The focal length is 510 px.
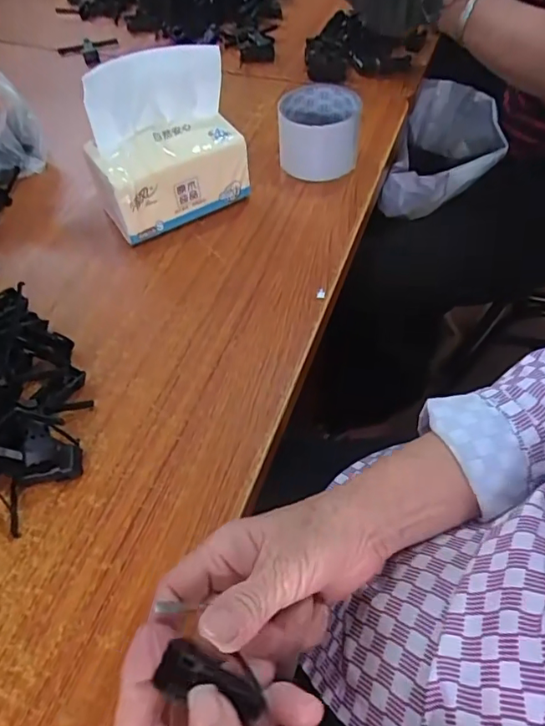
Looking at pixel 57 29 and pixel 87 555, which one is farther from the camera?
pixel 57 29

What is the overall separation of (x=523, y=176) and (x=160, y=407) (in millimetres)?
568

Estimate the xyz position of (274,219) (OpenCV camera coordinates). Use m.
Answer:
(0.002, -0.143, 0.511)

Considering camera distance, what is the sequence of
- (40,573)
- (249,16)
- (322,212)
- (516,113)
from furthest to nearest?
1. (249,16)
2. (516,113)
3. (322,212)
4. (40,573)

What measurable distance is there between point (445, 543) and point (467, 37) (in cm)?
55.2

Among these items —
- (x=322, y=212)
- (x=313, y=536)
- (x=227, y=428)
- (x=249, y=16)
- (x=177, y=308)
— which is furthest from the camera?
(x=249, y=16)

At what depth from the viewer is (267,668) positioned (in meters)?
0.238

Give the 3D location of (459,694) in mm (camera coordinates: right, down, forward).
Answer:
(84, 150, 233)

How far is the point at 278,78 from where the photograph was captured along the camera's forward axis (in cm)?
67.0

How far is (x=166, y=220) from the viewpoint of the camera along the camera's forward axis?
48.6 cm

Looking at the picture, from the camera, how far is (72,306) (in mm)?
446

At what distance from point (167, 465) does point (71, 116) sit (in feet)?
1.465

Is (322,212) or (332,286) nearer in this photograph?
(332,286)

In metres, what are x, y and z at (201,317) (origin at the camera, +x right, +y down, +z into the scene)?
(-0.061, -0.039, 0.439)

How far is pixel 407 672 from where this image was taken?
26.1cm

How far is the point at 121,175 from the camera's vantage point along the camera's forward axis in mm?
445

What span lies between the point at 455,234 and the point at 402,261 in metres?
0.078

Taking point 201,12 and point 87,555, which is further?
point 201,12

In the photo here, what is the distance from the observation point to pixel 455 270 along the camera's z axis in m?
0.719

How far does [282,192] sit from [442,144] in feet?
1.614

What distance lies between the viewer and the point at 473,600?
0.257m

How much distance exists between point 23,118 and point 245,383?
40.8 centimetres

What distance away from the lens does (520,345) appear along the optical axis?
0.878 metres
